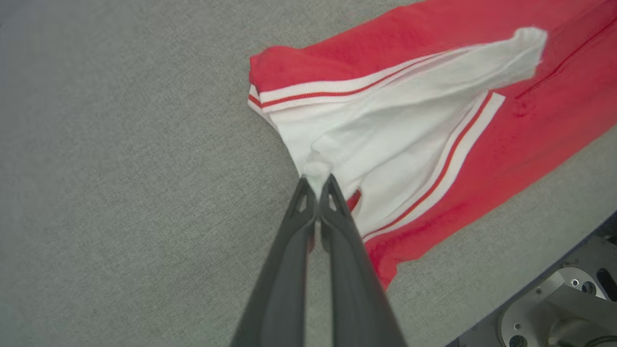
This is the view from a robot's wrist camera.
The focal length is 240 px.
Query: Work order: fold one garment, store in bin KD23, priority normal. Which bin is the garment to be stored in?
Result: KD23
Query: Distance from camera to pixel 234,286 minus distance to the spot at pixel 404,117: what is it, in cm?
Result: Looks like 2.5 centimetres.
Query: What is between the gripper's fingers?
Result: white fabric
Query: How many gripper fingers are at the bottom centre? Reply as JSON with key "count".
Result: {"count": 2}
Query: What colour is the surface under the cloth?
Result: grey
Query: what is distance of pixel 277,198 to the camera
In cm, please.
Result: 18.5 centimetres.
